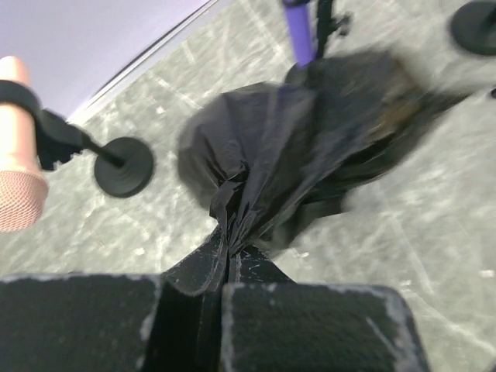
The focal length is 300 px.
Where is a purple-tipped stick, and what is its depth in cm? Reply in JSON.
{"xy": [297, 15], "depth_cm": 37.5}
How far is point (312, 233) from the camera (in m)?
0.45
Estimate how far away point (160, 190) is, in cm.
50.9
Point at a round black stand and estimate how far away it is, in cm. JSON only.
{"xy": [125, 173], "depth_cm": 51.1}
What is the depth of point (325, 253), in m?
0.44
